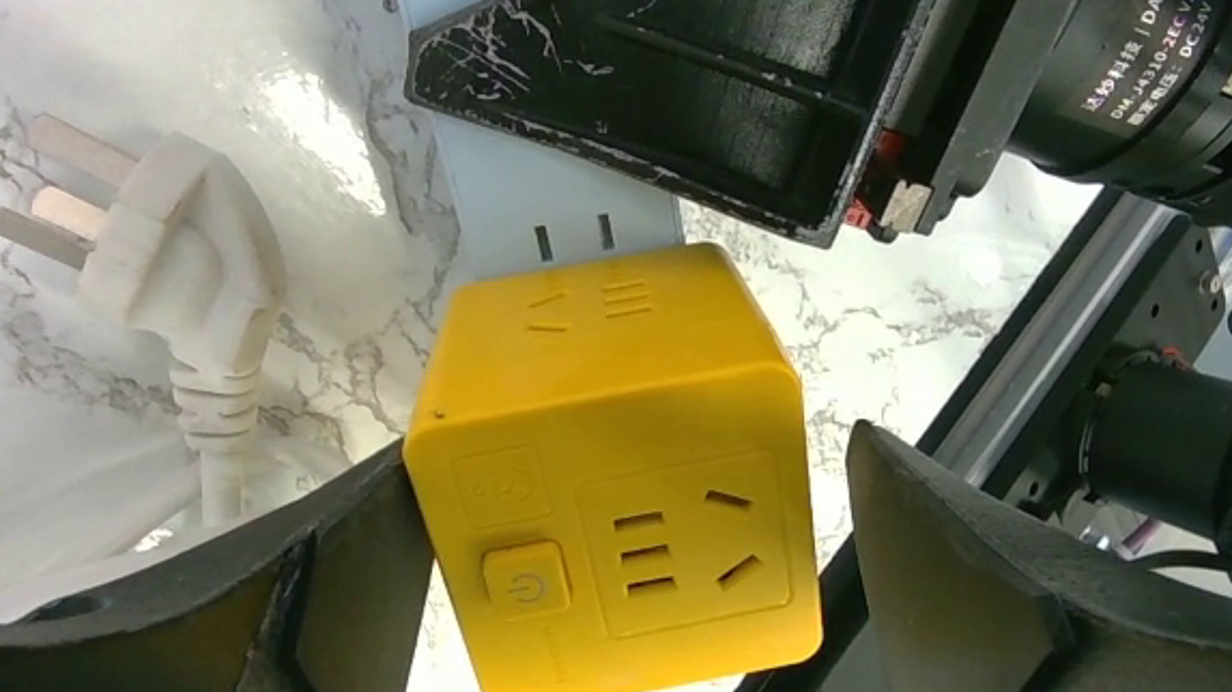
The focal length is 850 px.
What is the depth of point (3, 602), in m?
0.156
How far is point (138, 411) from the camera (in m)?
0.167
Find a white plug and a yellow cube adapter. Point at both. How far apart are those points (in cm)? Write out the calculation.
White plug: at (179, 261), depth ≈ 13.8 cm
Yellow cube adapter: at (609, 456), depth ≈ 12.0 cm
Offset in the image plane ≈ 7.8 cm
Depth offset = 13.8 − 12.0 = 1.8 cm
Straight-line distance = √(offset in the image plane² + depth offset²) = √(7.8² + 1.8²) = 8.0 cm
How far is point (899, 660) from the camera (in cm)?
11.8
